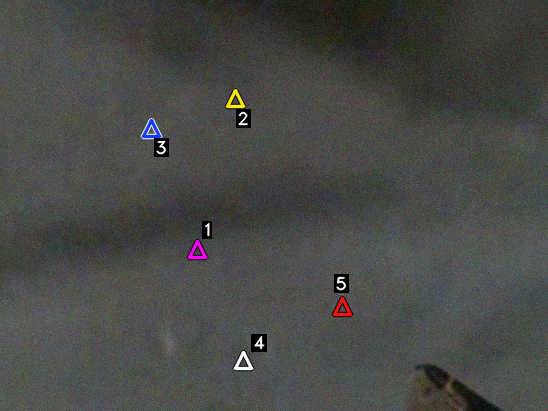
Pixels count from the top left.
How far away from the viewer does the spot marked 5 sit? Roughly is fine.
18 centimetres
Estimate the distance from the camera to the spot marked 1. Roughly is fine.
18 centimetres
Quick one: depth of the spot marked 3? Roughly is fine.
17 centimetres
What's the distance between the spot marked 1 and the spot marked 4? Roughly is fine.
3 centimetres
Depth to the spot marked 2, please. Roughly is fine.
16 centimetres
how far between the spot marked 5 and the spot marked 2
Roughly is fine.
6 centimetres
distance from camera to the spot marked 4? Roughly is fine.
18 centimetres
